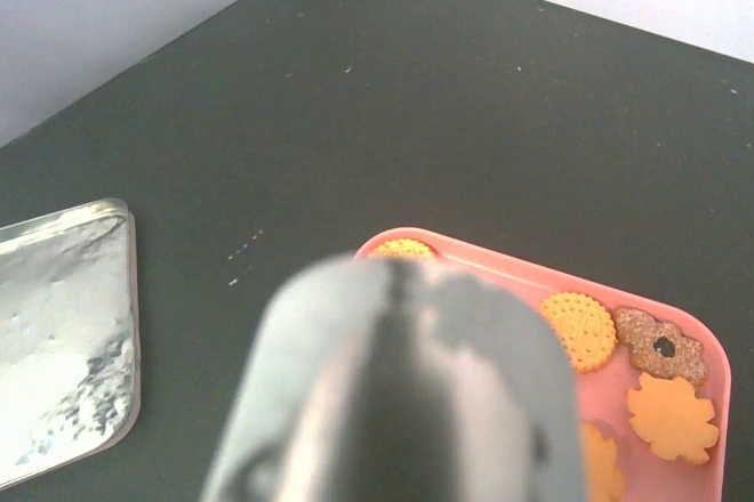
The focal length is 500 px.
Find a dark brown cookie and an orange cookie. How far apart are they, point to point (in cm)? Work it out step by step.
Dark brown cookie: pixel (666, 353), depth ≈ 26.4 cm
Orange cookie: pixel (673, 415), depth ≈ 24.0 cm
Gap across the image ≈ 2.6 cm
Depth gap = 26.4 - 24.0 = 2.4 cm
Total distance = √(gap across the image² + depth gap²) = √(2.6² + 2.4²) = 3.5 cm
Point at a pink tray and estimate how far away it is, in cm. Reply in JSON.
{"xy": [659, 479], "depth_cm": 23.4}
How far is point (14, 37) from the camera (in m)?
0.456
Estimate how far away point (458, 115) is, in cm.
40.3
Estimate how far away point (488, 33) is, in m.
0.470
